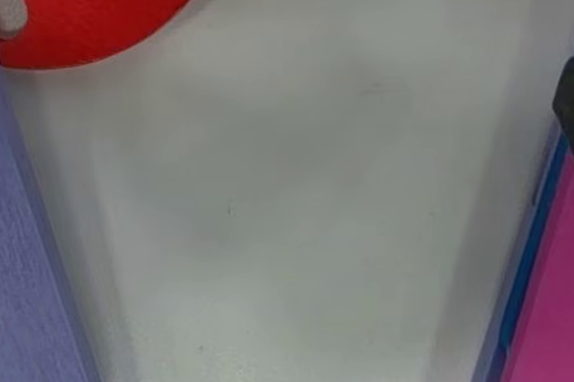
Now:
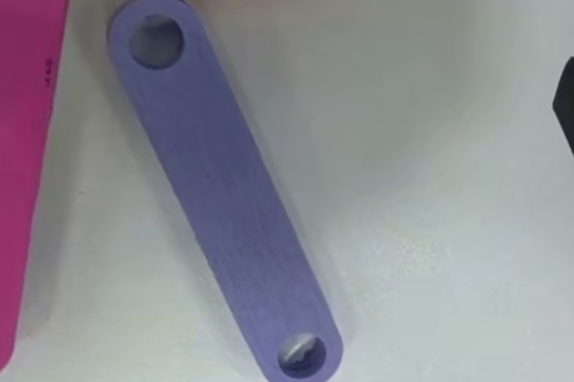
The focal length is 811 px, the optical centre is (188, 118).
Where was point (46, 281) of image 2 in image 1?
out of view
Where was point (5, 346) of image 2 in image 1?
out of view
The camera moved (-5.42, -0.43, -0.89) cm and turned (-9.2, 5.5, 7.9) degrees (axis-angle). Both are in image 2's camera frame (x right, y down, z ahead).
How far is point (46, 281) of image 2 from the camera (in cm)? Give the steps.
Match in image 1: out of view, so can't triangulate
Depth: about 16.0 cm
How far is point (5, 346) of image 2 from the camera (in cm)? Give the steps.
Match in image 1: out of view, so can't triangulate
Depth: about 15.0 cm
